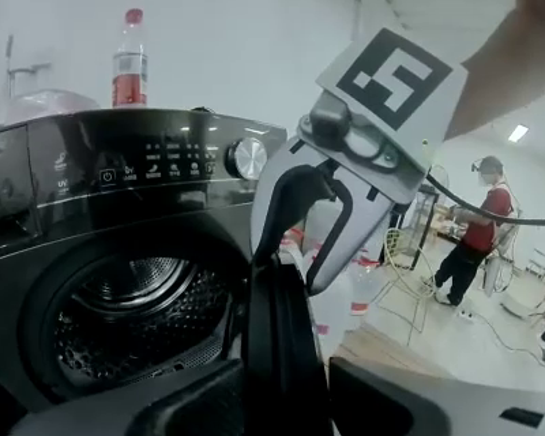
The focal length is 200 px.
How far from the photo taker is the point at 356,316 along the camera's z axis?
3.440ft

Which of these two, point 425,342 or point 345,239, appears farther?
point 425,342

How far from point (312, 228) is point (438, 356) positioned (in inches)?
52.71

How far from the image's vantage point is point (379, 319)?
1.294 metres

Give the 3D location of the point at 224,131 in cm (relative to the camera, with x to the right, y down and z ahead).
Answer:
(-7.2, -13.0, 30.4)

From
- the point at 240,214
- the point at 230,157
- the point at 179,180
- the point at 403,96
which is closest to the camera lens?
the point at 403,96

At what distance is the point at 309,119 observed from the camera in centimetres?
14.6

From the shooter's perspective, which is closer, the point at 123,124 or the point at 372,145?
the point at 372,145

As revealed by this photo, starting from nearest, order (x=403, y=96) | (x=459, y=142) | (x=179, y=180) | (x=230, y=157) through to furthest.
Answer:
(x=403, y=96)
(x=179, y=180)
(x=230, y=157)
(x=459, y=142)

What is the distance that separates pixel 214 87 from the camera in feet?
3.154

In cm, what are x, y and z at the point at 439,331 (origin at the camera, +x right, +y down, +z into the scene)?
(133.3, 85.5, 116.3)

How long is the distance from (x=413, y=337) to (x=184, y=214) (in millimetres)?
1630

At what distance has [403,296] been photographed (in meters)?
1.632

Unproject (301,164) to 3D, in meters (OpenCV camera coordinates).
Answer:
(0.023, -0.044, 0.168)

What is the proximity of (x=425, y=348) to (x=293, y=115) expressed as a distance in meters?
1.826

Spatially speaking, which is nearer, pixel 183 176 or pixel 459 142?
pixel 183 176

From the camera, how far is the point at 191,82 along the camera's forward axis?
0.886 meters

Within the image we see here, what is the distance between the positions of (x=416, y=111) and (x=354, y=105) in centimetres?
3.8

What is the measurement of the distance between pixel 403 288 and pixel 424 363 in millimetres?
1012

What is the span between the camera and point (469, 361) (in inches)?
33.72

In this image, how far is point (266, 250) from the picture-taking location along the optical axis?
182 mm

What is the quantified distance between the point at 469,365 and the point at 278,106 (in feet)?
7.169

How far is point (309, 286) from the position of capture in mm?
151
